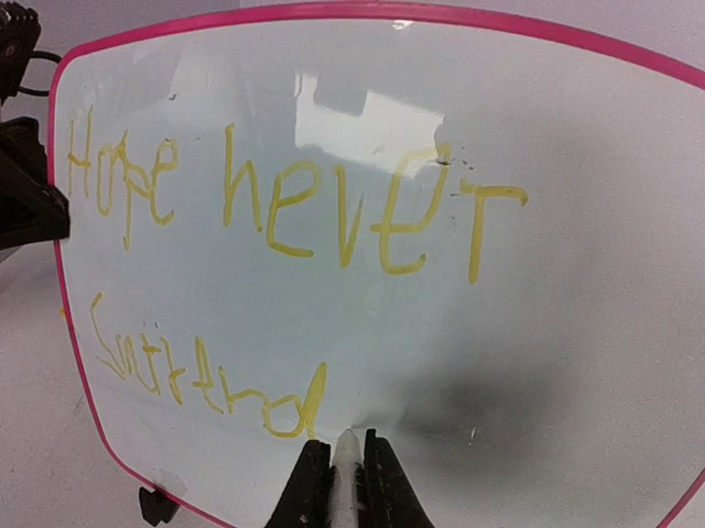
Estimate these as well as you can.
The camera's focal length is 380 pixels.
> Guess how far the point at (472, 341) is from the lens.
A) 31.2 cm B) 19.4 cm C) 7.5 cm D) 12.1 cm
D)
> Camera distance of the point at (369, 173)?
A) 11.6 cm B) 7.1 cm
A)
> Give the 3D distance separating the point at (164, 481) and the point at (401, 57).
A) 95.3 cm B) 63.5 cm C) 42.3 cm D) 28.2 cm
D)
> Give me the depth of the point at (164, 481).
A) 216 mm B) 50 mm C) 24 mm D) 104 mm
A)
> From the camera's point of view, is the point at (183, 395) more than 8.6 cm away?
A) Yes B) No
A)
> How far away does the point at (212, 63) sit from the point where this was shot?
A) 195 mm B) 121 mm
B)
